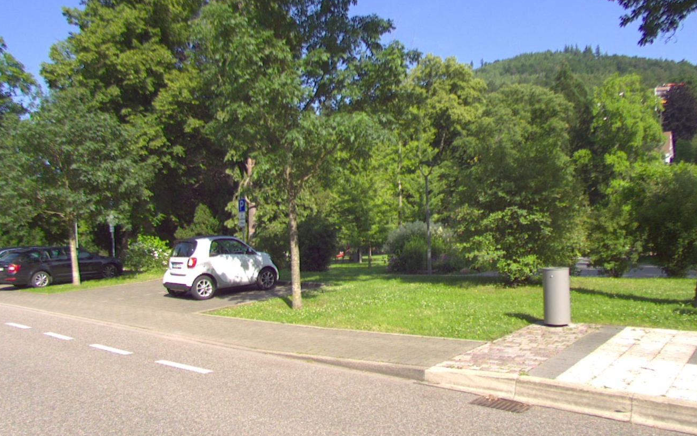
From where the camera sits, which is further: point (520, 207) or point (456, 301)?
point (520, 207)

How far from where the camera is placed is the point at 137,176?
18202 millimetres

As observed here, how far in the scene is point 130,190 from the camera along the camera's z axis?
18.2 m

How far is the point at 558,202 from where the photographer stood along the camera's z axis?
11.1m

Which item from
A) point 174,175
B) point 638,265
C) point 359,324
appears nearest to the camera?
point 359,324

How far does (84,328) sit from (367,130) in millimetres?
6465

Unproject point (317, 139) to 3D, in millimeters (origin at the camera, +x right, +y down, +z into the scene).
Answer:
(-599, -1433, 10102)

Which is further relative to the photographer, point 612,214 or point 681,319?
point 612,214

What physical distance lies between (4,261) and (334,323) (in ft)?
50.1

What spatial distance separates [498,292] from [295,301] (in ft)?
14.6

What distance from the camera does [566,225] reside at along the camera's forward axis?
36.6 feet

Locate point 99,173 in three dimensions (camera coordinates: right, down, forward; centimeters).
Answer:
(-798, -137, 1700)

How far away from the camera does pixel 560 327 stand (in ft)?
23.8

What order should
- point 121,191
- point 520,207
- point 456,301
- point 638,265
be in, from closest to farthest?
point 456,301 → point 520,207 → point 638,265 → point 121,191

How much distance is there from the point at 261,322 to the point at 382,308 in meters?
2.22

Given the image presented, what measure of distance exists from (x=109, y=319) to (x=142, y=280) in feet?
29.3

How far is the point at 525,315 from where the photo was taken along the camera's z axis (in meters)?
8.14

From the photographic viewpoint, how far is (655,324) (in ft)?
23.4

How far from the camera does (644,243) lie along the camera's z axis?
12663 millimetres

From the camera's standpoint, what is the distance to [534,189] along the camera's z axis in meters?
11.0

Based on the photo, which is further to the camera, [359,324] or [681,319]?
[359,324]

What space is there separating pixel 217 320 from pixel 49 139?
10222 millimetres

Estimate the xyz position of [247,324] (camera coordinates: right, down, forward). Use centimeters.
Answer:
(-180, 184, 935)
